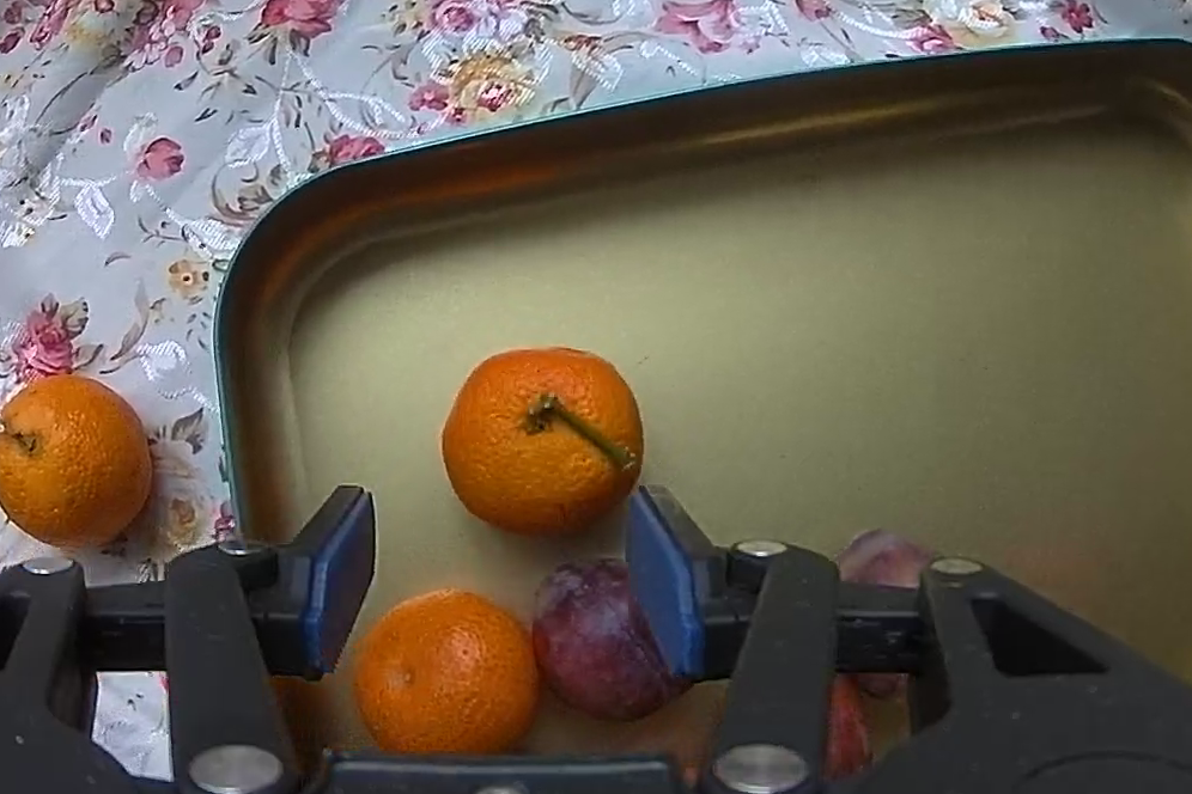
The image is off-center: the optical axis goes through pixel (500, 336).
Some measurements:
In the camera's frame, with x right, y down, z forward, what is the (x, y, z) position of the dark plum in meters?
(0.020, 0.070, 0.174)
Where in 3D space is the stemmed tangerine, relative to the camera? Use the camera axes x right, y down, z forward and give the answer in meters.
(0.008, 0.029, 0.182)
